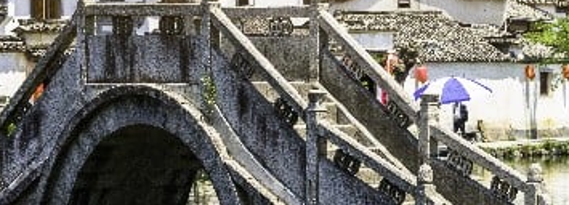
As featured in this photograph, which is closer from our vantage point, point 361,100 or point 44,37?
point 361,100

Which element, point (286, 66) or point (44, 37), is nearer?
point (286, 66)

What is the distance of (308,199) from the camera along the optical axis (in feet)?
104

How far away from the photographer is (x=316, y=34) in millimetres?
33646

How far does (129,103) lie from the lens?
33899mm

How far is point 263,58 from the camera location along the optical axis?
32553 mm

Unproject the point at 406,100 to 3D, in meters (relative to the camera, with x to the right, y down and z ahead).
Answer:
(1.57, -0.03, 32.31)

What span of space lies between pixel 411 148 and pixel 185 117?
302 cm

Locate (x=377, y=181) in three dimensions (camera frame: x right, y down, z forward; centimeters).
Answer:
(116, 99, 3152)

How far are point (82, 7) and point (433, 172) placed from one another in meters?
5.64

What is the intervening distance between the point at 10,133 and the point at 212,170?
423cm

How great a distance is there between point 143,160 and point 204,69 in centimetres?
287

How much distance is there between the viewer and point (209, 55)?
33.1 m

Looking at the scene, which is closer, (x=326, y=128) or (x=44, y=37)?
(x=326, y=128)

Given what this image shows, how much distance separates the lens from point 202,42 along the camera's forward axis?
109 ft

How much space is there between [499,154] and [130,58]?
4368cm

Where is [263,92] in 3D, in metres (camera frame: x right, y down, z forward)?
(-0.27, -0.13, 32.61)

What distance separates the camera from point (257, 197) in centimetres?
3212

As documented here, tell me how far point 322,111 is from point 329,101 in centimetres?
124

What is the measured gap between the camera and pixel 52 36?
77.7m

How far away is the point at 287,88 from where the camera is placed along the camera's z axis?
3201cm
